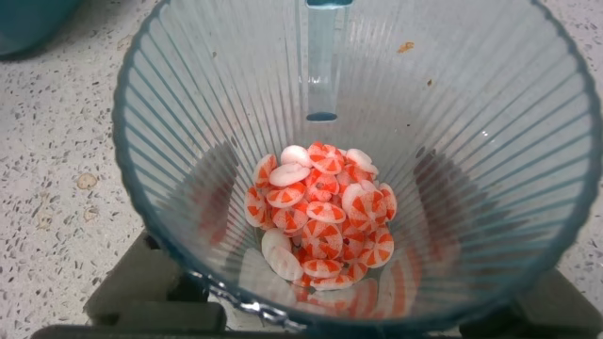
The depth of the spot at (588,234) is 142 millimeters.
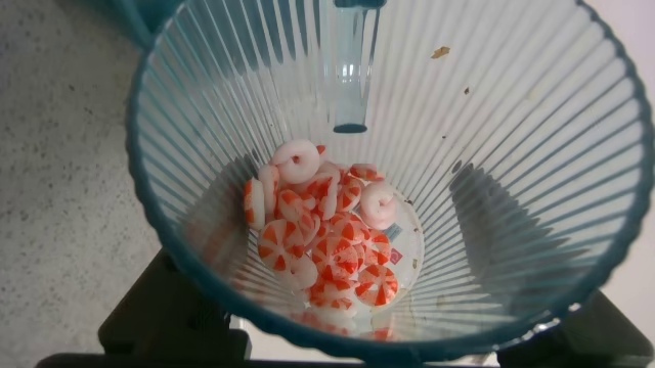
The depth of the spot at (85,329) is 260 millimeters.
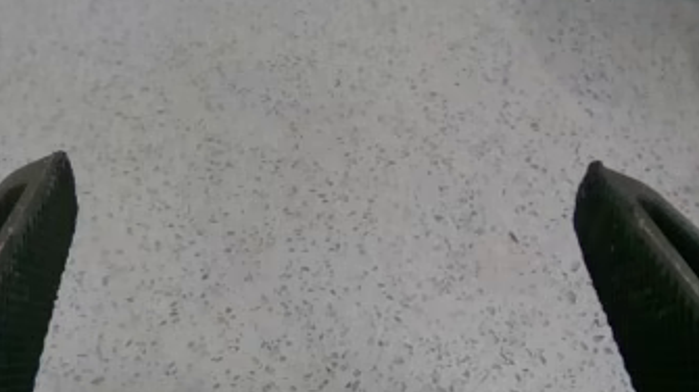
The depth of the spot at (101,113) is 403 millimeters.
